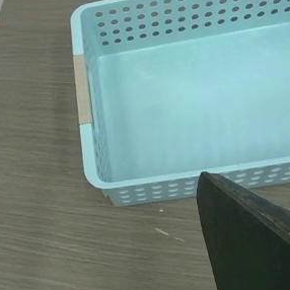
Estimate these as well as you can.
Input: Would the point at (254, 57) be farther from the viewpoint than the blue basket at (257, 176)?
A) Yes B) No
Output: A
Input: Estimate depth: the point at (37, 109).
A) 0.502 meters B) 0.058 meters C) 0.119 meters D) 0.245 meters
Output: A
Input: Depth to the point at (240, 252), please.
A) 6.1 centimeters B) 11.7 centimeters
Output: B
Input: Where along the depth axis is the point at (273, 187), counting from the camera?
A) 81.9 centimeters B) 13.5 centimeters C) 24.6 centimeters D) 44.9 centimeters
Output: D
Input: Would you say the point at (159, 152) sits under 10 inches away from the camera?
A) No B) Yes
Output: A
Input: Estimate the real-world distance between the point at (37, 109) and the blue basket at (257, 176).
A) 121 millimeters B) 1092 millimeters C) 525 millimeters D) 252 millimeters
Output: D
